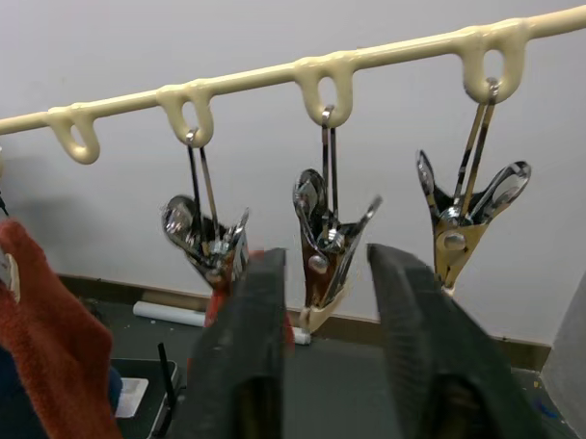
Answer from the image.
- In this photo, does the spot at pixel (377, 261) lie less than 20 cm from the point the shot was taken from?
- yes
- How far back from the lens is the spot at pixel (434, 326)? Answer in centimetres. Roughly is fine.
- 7 cm
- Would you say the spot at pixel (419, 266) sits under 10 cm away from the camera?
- yes
